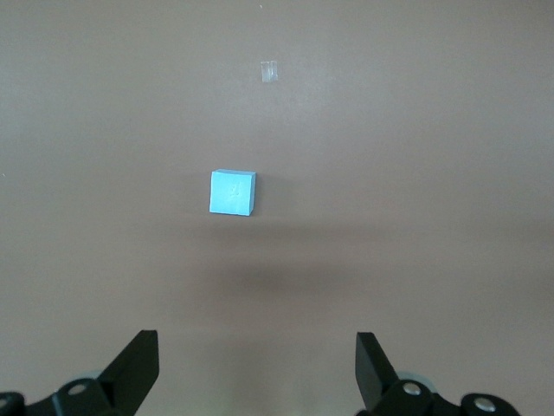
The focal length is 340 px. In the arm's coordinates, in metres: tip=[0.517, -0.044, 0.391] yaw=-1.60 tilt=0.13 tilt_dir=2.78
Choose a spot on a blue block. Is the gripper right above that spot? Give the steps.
Blue block: at (231, 197)
Spot straight below the gripper: (283, 198)
Error right in the picture ~ -0.075 m
Error up in the picture ~ 0.013 m
Picture right, in the arm's axes = (cos(yaw), sin(yaw)) = (cos(-1.60), sin(-1.60)) = (-0.029, -1.000)
Picture up, in the arm's axes = (-sin(yaw), cos(yaw)) = (1.000, -0.029)
Move = error right * picture right + error up * picture up = -0.075 * (-0.029, -1.000) + 0.013 * (1.000, -0.029) = (0.015, 0.075) m
New position = tip + move = (0.517, -0.044) + (0.015, 0.075) = (0.532, 0.031) m
Distance to move = sqrt(0.015**2 + 0.075**2) = 0.076 m
Lined up (within 0.02 m)? 0.076 >= 0.02, so no
